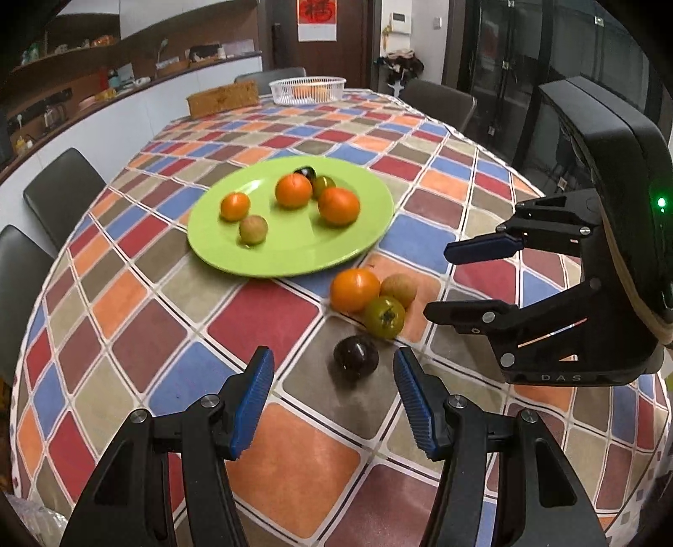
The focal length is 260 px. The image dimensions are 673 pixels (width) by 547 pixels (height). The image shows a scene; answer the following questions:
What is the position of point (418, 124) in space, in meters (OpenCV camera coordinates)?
(0.215, -0.408, 0.538)

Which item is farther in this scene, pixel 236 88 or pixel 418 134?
pixel 236 88

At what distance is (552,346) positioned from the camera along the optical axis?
3.08 inches

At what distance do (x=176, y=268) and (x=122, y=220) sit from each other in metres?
0.203

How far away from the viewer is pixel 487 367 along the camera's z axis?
16.2 cm

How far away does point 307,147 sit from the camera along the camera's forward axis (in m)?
0.401

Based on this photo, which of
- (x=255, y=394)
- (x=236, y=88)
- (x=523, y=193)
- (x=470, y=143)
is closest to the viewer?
(x=255, y=394)

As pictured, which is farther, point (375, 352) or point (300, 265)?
point (300, 265)

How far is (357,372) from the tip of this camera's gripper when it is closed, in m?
0.030

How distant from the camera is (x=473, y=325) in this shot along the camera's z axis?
0.412 feet

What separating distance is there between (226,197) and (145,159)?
1.612 ft

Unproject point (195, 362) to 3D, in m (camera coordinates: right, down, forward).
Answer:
(-0.102, 0.057, 0.166)

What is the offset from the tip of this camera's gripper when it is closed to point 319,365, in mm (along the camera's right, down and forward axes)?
(-9, 19, 38)

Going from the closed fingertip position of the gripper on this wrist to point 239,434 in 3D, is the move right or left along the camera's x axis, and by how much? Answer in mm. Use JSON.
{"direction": "left", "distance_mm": 30}

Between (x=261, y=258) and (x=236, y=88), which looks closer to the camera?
(x=261, y=258)

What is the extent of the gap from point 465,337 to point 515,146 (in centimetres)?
161.8

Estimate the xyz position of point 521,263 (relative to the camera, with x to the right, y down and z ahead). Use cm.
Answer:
(20.9, -2.5, 23.2)

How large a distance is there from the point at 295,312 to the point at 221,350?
0.063m

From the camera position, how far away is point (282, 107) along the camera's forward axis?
650mm

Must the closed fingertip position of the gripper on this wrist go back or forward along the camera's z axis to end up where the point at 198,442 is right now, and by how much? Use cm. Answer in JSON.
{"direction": "back", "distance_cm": 7.3}

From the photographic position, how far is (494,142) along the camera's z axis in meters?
1.272

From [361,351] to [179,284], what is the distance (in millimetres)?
177

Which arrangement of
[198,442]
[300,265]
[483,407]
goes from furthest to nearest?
[300,265] > [483,407] > [198,442]

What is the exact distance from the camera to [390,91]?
5.474ft

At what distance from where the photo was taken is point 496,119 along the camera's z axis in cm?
116.3

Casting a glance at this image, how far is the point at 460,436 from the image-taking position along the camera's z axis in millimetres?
61

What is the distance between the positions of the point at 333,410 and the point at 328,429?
0.041 ft
